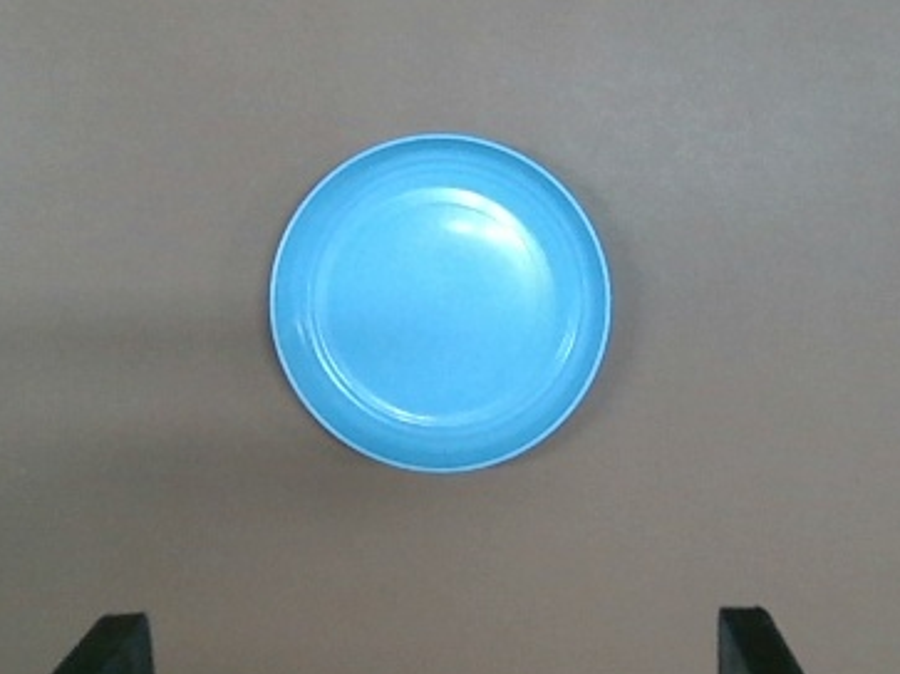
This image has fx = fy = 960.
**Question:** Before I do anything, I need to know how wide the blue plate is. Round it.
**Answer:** Somewhere near 20 cm.

